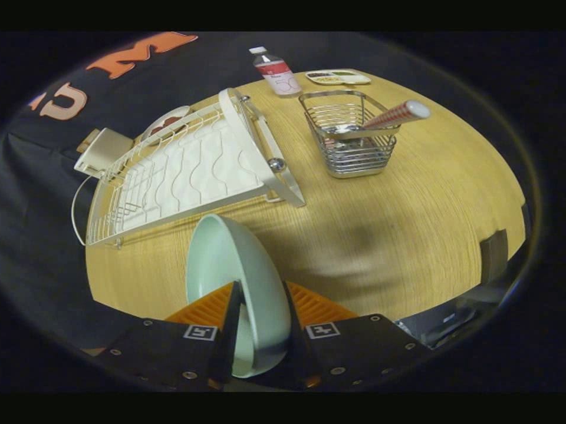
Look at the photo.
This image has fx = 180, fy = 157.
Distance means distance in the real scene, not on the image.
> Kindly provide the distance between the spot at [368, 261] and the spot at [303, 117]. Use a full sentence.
The distance separating the spot at [368, 261] and the spot at [303, 117] is roughly 10.1 inches.
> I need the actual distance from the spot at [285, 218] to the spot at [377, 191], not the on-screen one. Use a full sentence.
From the spot at [285, 218] to the spot at [377, 191] it is 5.3 inches.
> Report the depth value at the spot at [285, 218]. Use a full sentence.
From the viewpoint of this photo, the spot at [285, 218] is 9.4 inches away.
